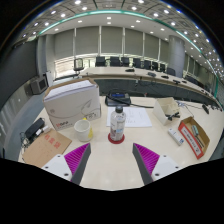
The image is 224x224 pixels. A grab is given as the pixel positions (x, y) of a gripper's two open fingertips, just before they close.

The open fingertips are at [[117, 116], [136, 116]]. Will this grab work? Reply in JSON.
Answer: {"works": false, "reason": "finger_hits_object"}

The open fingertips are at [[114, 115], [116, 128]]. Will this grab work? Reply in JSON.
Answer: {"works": false, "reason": "finger_hits_object"}

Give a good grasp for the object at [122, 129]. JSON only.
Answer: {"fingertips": [[109, 114], [128, 114]]}

